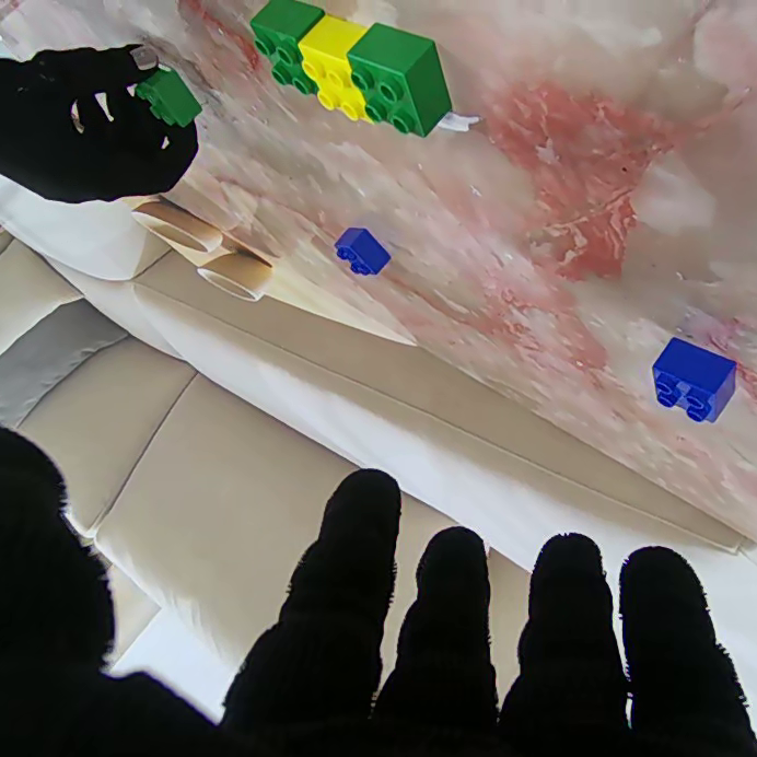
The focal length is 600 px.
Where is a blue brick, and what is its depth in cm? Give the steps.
Pixel: (693, 377)
Opposite edges: (680, 408), (706, 350)
Span in pixels = √((706 − 680)² + (408 − 350)²) = 64 px
Physical span ≈ 3.0 cm
Distance from the camera = focal length × physical span ÷ span in pixels = 600 × 3.0 ÷ 64 = 28.1 cm
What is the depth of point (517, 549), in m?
0.502
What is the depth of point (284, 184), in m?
0.441
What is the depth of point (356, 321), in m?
0.638
